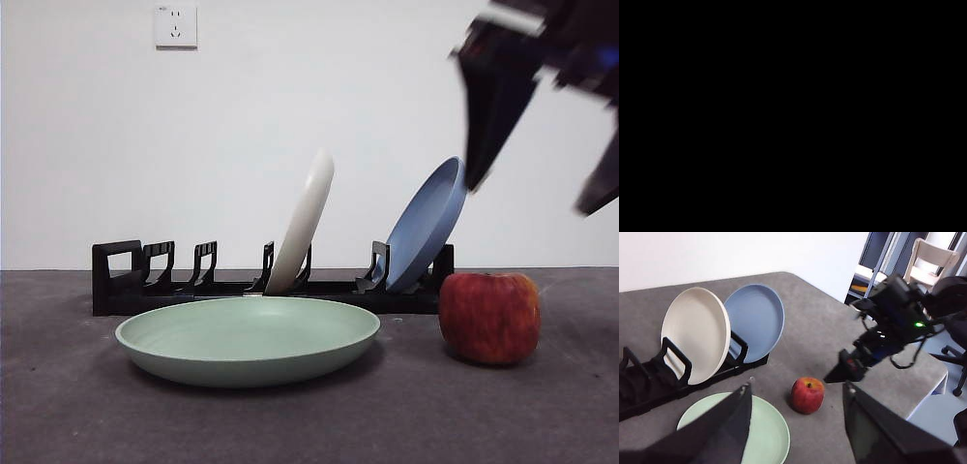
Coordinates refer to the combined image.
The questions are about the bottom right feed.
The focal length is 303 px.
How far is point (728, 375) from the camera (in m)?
0.686
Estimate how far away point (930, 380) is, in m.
0.881
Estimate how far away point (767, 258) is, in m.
1.214
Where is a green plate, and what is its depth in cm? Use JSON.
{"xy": [770, 444], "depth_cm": 56.8}
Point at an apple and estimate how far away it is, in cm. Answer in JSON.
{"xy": [808, 395], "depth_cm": 62.7}
